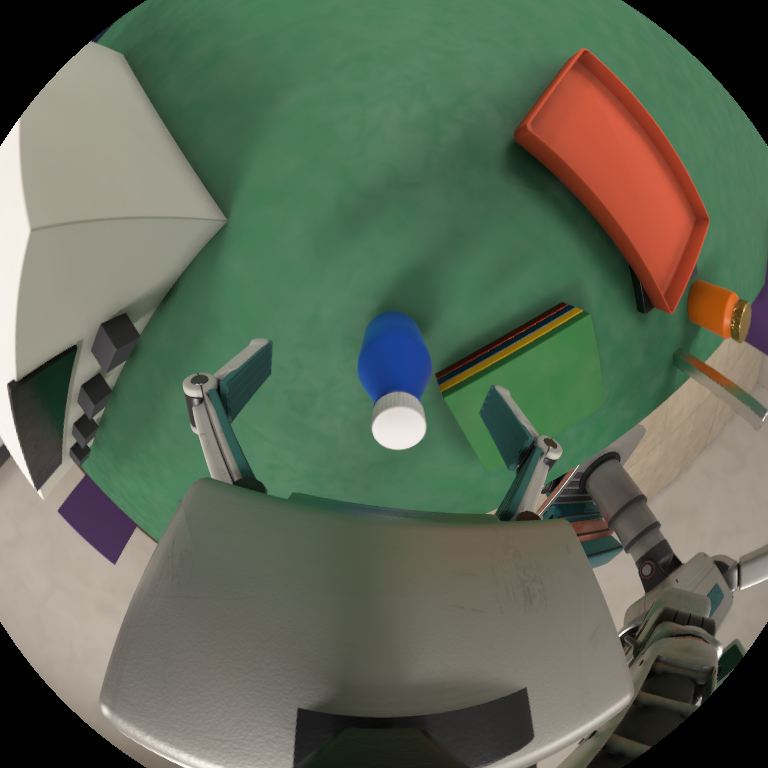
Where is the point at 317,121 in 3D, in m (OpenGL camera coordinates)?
(-0.067, 0.263, -0.176)

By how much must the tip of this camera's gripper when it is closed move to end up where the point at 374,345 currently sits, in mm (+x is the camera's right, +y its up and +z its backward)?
(-6, 25, -25)

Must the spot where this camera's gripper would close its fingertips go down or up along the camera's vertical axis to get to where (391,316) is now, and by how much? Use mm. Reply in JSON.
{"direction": "up", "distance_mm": 60}

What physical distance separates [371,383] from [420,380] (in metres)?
0.033

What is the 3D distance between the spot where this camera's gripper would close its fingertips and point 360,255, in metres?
0.146

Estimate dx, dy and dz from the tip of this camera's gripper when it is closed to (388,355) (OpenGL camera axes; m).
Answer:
(0.004, 0.016, -0.012)

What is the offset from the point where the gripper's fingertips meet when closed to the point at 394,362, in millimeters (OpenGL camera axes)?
(8, 11, -6)

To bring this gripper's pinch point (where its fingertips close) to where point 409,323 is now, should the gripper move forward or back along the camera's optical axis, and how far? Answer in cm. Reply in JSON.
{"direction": "forward", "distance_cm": 6.8}

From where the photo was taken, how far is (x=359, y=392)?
0.319 m

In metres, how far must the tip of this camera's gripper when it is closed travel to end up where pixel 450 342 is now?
0.144

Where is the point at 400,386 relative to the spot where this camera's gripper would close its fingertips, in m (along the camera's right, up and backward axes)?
(0.011, -0.005, 0.008)

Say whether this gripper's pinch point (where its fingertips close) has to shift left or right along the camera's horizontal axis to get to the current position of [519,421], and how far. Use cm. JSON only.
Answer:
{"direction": "right", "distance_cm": 7.6}

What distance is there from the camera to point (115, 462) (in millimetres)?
419

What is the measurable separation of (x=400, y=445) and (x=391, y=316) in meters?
0.138

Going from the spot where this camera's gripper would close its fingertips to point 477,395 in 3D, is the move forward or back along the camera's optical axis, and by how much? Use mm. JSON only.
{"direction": "forward", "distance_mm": 83}

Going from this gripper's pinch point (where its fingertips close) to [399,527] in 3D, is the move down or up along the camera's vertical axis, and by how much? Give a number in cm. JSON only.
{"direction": "down", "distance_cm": 3.2}

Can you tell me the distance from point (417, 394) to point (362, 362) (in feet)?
0.172

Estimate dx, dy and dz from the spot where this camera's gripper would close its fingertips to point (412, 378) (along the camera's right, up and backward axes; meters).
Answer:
(0.019, 0.000, -0.001)

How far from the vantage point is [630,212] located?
18.0cm

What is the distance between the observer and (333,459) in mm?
370
